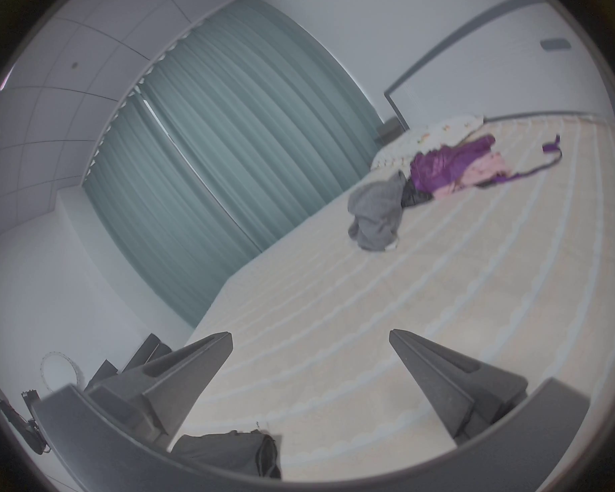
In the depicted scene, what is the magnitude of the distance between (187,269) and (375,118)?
2.48 m

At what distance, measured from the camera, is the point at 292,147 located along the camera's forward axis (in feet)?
4.58

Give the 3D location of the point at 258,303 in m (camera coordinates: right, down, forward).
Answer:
(-0.179, 0.212, 0.605)

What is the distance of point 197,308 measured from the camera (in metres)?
1.91

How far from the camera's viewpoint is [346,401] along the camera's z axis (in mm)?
179

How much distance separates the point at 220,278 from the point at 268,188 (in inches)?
43.54

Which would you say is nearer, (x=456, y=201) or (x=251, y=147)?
(x=456, y=201)

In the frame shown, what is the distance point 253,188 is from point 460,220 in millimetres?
1529

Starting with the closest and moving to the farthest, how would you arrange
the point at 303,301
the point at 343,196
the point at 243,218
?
the point at 303,301, the point at 343,196, the point at 243,218

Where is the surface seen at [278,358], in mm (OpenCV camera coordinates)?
(-60, 235, 323)

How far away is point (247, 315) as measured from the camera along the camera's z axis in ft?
1.91

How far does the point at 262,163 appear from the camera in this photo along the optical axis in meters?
1.43

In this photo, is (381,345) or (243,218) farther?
(243,218)

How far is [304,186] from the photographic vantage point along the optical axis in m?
1.52

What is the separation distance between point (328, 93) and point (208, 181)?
1.36m

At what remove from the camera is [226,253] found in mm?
1692

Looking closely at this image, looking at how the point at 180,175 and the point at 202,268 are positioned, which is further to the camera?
the point at 202,268

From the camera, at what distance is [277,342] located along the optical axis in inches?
14.54

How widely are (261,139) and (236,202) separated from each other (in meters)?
0.61

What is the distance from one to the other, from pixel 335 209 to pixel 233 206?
3.402 feet

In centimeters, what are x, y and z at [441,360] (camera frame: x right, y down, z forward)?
(5.5, 4.7, 5.2)

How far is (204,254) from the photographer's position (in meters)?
1.68

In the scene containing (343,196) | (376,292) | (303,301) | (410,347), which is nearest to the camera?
(410,347)
